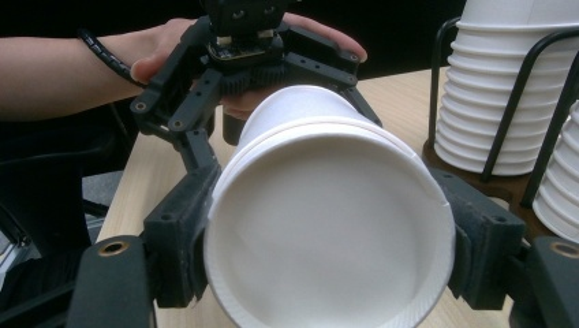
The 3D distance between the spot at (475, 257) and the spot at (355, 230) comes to 1.1 inches.
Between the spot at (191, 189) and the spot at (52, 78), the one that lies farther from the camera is the spot at (52, 78).
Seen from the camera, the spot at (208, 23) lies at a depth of 7.3 inches.
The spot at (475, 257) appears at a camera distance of 2.7 inches.
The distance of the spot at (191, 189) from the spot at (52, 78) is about 11.7 inches.
